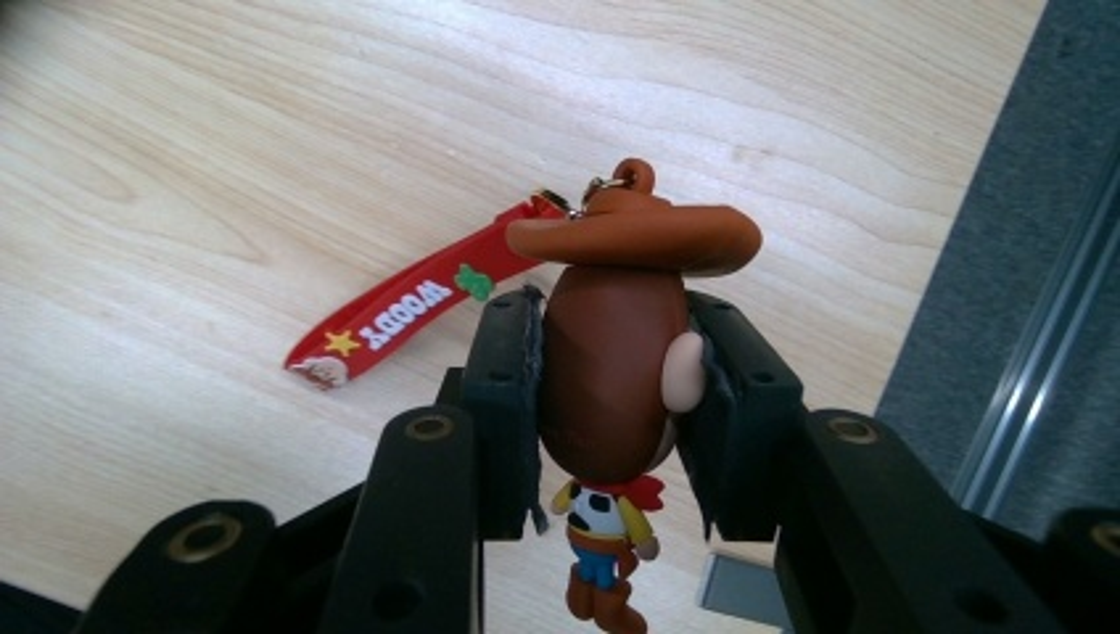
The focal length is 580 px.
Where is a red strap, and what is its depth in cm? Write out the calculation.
Position in the image: (360, 336)
Opposite edges: (409, 265), (438, 313)
Apparent size = √((438 - 409)² + (313 - 265)²) = 56 px
True size ≈ 1.8 cm
Depth = focal length × true size / apparent size = 580 × 1.8 / 56 = 18.6 cm
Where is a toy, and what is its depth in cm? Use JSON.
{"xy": [635, 241], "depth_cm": 8.8}
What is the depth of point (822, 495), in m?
0.07
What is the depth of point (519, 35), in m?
0.21
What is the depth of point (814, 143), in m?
0.22
